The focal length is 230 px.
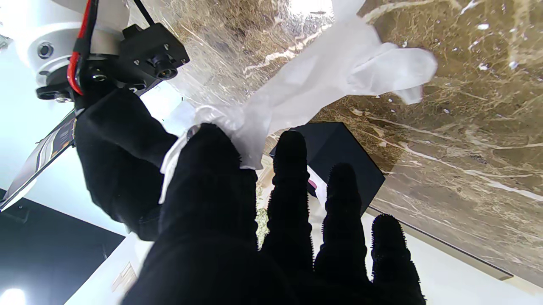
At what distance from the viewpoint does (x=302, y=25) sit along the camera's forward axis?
0.208 metres

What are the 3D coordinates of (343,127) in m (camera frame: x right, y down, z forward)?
(0.092, -0.038, 0.309)

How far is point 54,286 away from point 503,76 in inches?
132.31

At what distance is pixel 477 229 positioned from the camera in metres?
0.309

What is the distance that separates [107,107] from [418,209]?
42.9 centimetres

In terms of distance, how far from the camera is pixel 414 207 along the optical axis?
37.7 centimetres

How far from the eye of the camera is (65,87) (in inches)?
7.08

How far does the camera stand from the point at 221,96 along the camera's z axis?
53.9 cm

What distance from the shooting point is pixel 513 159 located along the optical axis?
0.181 meters

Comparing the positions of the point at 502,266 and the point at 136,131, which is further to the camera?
the point at 502,266

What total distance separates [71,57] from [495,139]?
0.327 m

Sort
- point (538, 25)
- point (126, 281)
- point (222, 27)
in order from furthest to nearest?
point (126, 281) > point (222, 27) > point (538, 25)

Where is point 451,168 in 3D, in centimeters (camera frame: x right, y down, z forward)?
(18.4, 1.3, 24.0)

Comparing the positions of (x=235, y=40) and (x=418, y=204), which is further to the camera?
(x=418, y=204)

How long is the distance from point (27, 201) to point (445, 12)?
3.485 meters

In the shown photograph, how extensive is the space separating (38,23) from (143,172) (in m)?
0.129

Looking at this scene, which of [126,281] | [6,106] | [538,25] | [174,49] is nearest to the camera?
[538,25]

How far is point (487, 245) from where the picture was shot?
0.326m

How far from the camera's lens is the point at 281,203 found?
11.9 cm

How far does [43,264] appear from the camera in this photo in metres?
2.234

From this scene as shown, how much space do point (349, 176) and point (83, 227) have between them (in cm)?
339.1

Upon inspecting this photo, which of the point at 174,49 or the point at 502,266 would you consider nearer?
the point at 174,49

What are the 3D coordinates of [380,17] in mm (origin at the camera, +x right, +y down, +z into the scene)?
(73, -96, 159)
